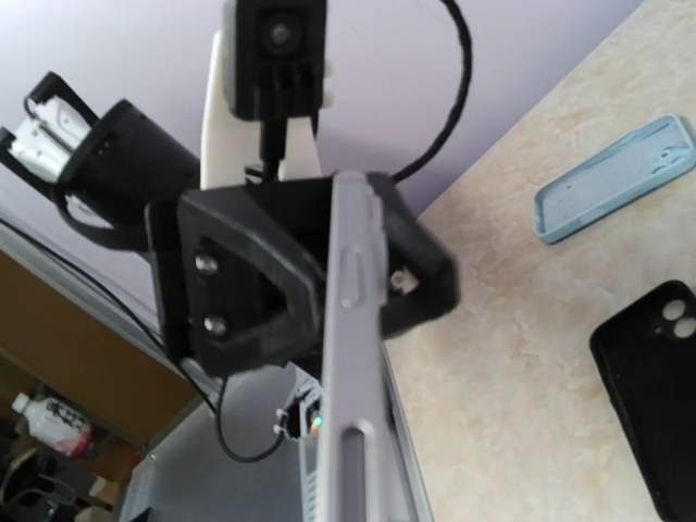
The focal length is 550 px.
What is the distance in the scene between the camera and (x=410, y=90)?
66.0cm

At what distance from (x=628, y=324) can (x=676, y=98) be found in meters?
0.241

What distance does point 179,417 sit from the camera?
86.4cm

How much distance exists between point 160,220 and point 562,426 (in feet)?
0.922

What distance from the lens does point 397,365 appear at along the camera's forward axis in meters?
0.523

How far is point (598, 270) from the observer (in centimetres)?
40.1

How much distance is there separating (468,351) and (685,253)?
0.191 metres

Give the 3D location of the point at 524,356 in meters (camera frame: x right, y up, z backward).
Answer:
(0.138, -0.072, -0.405)

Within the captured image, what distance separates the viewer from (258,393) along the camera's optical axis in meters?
0.707

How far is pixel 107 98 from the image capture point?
2.045 ft

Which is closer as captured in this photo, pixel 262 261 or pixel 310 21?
pixel 262 261

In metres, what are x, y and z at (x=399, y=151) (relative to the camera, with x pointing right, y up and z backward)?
(0.072, 0.139, -0.695)

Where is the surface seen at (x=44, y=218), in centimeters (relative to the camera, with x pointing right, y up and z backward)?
(-39.7, 5.7, -68.3)

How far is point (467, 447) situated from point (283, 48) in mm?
313

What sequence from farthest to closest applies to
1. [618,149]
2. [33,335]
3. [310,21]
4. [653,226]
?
1. [33,335]
2. [618,149]
3. [653,226]
4. [310,21]

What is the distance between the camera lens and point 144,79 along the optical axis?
2.030 feet

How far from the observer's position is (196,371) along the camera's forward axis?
0.798m

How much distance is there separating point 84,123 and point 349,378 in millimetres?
426

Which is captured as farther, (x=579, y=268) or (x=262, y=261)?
(x=579, y=268)

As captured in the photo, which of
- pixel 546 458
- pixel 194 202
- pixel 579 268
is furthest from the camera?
pixel 579 268

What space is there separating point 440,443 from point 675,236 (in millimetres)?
232

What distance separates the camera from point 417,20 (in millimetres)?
621

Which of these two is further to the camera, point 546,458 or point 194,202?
point 546,458
